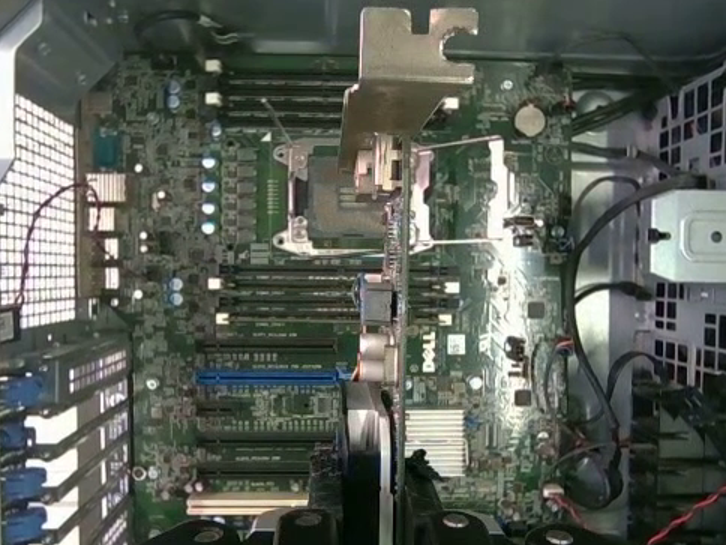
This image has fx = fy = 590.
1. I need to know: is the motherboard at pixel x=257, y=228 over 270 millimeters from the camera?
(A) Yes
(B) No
(A) Yes
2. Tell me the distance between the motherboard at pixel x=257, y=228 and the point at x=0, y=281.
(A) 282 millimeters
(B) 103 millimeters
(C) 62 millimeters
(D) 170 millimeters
(D) 170 millimeters
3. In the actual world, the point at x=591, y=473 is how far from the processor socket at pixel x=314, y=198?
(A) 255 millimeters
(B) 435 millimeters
(A) 255 millimeters
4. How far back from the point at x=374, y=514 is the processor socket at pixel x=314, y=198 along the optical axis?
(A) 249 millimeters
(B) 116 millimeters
(A) 249 millimeters
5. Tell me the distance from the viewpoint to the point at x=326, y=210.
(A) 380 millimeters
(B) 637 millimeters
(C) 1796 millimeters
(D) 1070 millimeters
(A) 380 millimeters
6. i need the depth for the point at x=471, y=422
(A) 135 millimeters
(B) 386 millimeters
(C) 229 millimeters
(B) 386 millimeters
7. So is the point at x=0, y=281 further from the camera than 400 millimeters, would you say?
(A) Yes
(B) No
(B) No
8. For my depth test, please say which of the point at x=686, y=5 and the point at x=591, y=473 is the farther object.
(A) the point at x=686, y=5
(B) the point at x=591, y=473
(B) the point at x=591, y=473
